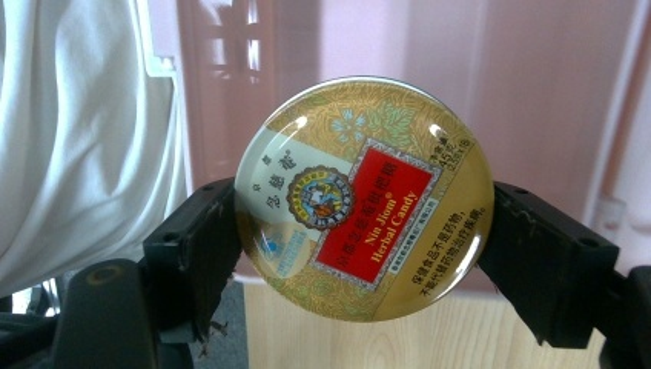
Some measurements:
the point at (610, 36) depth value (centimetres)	21
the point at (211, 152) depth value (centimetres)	26
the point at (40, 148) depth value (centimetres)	23
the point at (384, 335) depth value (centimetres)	30
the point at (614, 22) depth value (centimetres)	21
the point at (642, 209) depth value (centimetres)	24
